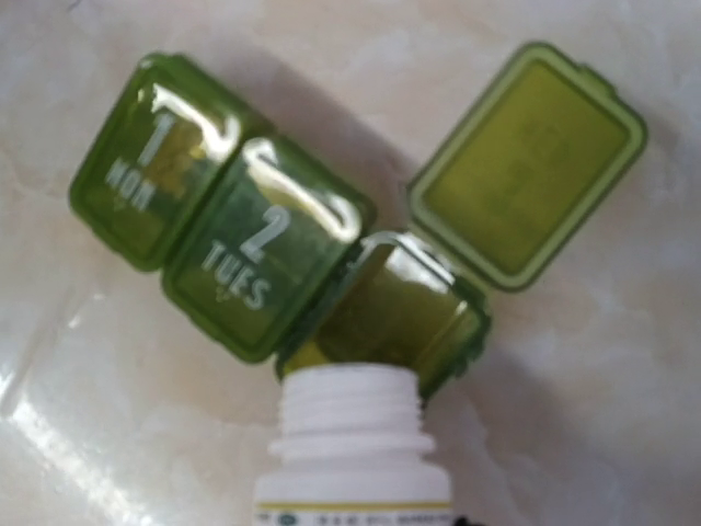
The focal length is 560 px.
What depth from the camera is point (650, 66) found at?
5.37 inches

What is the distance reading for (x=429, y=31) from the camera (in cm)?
13.9

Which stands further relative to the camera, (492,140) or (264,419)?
(264,419)

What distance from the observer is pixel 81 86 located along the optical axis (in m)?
0.14

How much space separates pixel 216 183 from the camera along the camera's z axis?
0.350 ft

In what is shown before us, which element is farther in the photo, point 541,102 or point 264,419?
point 264,419

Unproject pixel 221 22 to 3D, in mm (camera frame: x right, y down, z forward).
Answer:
(-33, -64, 140)

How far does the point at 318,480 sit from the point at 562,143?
7.6 centimetres

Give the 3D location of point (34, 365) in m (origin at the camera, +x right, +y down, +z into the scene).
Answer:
(-0.079, 0.026, 0.130)

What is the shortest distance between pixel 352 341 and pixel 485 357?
3.8 cm

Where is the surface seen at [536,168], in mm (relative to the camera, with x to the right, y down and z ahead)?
(37, -19, 105)

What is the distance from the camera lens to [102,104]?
13.8cm

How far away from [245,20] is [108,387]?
101 millimetres

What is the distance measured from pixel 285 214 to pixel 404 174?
0.135ft

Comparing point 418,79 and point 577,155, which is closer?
point 577,155

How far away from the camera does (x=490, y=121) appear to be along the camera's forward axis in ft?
0.34

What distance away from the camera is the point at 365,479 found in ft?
0.26

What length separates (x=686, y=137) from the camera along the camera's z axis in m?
0.13

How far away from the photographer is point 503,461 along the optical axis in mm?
125

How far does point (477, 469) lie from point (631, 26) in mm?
125

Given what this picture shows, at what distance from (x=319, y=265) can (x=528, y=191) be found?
4.3 centimetres
